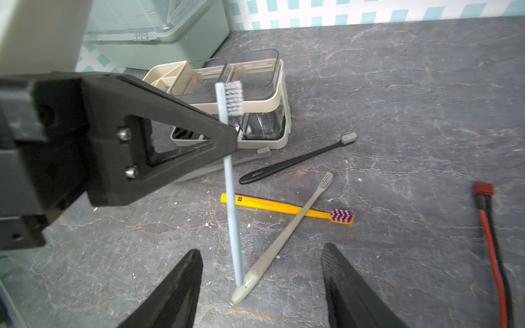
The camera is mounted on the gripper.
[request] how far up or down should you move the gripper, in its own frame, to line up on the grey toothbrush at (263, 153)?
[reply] The gripper's vertical error to the grey toothbrush at (263, 153), expressed in its own frame, is 0.038 m down.
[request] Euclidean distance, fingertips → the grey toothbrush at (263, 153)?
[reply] It measures 0.212 m.
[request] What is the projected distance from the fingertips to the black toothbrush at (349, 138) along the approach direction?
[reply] About 0.189 m, forward only.
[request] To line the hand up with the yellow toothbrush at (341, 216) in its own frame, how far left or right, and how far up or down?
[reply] Aligning the claw with the yellow toothbrush at (341, 216) in gripper coordinates takes 0.097 m right and 0.065 m down.
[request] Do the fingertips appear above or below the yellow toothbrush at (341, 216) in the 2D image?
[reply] In the 2D image, the fingertips are below the yellow toothbrush at (341, 216).
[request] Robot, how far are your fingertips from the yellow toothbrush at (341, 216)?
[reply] That's about 0.155 m.
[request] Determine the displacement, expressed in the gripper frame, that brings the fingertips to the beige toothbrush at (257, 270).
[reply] Should be 0.001 m left, 0.122 m down and 0.079 m forward.
